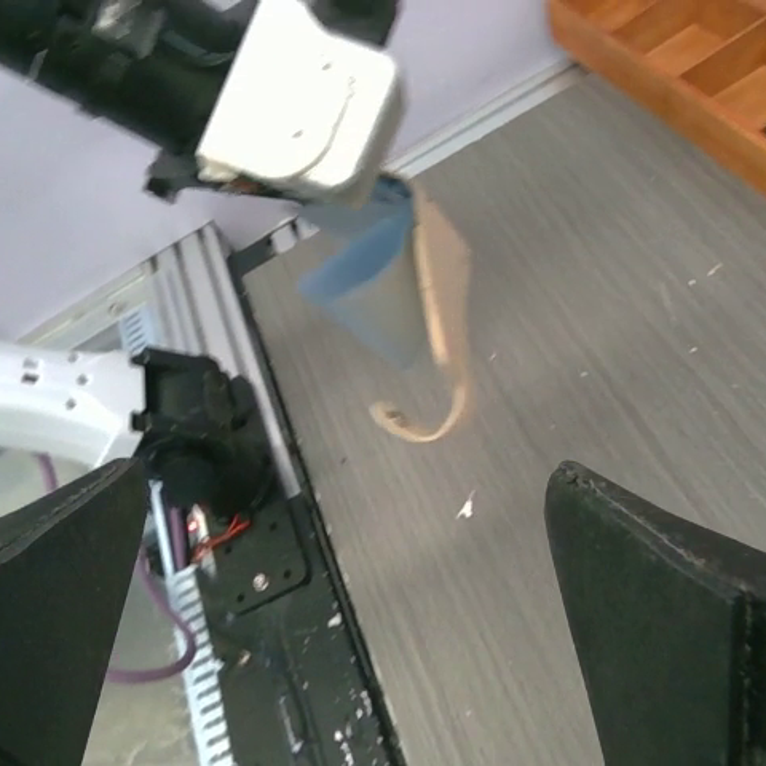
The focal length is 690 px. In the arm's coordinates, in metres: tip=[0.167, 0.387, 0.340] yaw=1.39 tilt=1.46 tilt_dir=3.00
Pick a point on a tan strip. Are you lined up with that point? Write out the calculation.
Tan strip: at (439, 246)
Spot straight below the gripper: (550, 703)
Error right in the image ~ 0.010 m (as if seen from straight overhead; perspective puts the point's pixel left of the landing spot)
Error up in the image ~ 0.140 m
Image right, in the arm's axes = (cos(yaw), sin(yaw)) = (cos(1.39), sin(1.39)) = (0.180, 0.984)
Image up, in the arm's axes = (-sin(yaw), cos(yaw)) = (-0.984, 0.180)
Move = error right * image right + error up * image up = 0.010 * (0.180, 0.984) + 0.140 * (-0.984, 0.180) = (-0.136, 0.035) m
Target = tip + move = (0.167, 0.387) + (-0.136, 0.035) = (0.031, 0.422) m
Length of the move = sqrt((-0.136)**2 + 0.035**2) = 0.140 m
Lined up (within 0.02 m)? 0.140 >= 0.02, so no
